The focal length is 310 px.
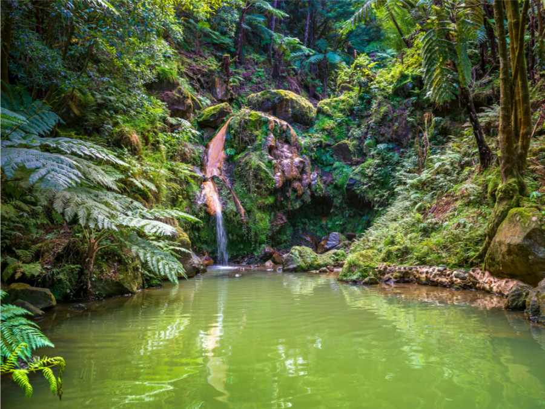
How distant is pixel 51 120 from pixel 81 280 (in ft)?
8.31

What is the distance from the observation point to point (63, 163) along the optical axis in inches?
130

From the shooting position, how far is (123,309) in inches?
167

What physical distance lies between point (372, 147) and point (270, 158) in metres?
4.99

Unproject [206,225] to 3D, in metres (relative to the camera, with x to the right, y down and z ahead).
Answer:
(-2.71, 0.87, 12.48)

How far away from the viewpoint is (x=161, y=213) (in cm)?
464

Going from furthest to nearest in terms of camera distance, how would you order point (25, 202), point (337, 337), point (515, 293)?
point (25, 202) → point (515, 293) → point (337, 337)

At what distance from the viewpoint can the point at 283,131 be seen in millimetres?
15250

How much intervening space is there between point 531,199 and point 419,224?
10.6 ft

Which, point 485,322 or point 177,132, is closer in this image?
point 485,322

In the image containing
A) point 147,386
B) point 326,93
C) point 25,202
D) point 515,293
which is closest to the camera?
point 147,386

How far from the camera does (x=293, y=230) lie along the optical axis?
587 inches

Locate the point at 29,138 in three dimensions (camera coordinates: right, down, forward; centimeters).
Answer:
(-292, -79, 367)

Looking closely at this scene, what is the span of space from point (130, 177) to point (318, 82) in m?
20.4

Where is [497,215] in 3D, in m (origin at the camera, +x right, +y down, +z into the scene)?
(3.94, 0.19, 5.35)

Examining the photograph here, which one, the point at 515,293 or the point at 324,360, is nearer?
the point at 324,360

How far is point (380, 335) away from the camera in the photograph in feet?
9.79

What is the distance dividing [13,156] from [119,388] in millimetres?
2540

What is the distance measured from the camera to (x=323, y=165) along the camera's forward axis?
16.2 m

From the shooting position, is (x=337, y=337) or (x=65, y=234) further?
(x=65, y=234)

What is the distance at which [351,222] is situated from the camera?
1510cm

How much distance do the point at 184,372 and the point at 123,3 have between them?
6734mm

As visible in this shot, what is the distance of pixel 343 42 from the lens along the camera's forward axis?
2394cm
